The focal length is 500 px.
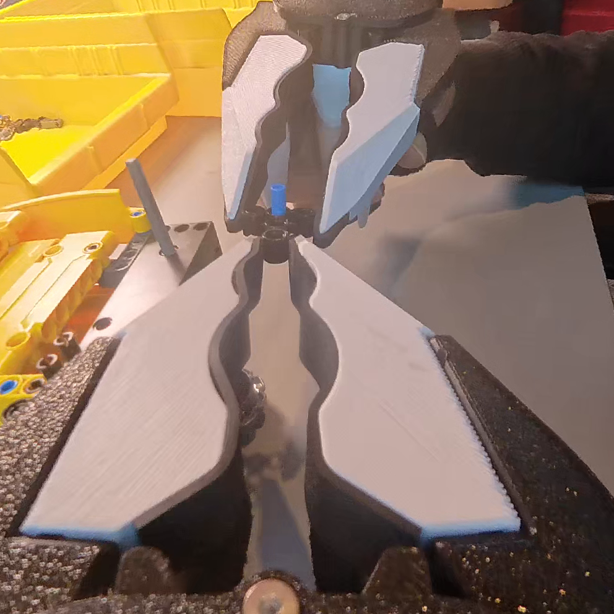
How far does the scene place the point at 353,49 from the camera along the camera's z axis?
0.21 metres

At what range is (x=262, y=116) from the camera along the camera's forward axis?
17.4 centimetres

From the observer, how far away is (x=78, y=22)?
0.45 metres

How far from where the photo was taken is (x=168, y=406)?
3.18 inches

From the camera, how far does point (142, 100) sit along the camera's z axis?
1.364 feet

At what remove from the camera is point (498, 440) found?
0.257ft

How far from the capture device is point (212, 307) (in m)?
0.10

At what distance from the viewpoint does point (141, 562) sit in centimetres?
5.9

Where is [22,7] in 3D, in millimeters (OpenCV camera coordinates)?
(-315, -330, 524)

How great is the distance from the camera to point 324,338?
0.10m
